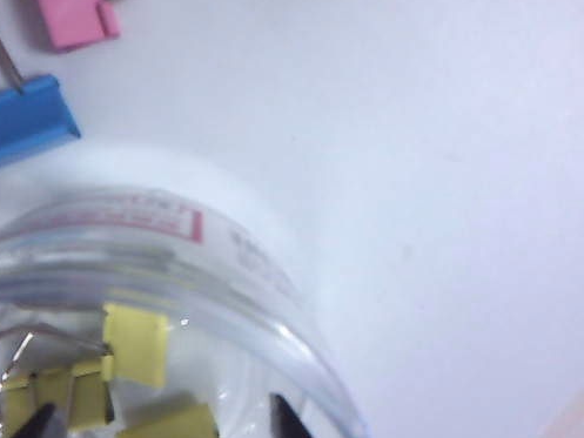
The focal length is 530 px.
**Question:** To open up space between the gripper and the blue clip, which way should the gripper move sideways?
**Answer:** right

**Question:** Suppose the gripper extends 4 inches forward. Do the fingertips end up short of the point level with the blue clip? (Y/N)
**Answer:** N

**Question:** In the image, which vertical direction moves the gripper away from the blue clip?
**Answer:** down

